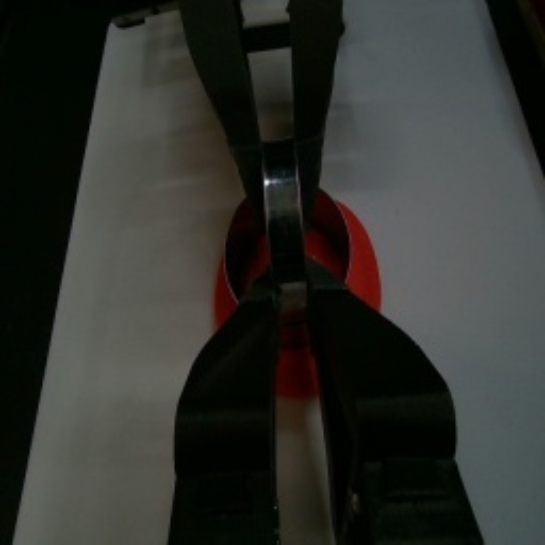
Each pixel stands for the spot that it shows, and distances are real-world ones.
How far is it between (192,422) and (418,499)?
4.8cm

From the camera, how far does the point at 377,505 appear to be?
0.217 feet

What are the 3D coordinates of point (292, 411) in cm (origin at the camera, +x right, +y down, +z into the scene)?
(1.1, 5.1, 16.4)

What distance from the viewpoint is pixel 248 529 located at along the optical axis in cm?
6.4

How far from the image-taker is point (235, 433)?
0.232 ft

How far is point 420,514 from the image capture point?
0.210 feet

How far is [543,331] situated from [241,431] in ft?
0.558

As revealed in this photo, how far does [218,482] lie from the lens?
70 millimetres

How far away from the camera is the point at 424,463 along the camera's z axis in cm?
7.0

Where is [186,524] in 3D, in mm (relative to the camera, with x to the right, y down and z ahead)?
(-16, 37, 65)

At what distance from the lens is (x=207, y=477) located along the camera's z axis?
0.070 metres

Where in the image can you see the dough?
(354,265)

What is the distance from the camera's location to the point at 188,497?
6.8 centimetres
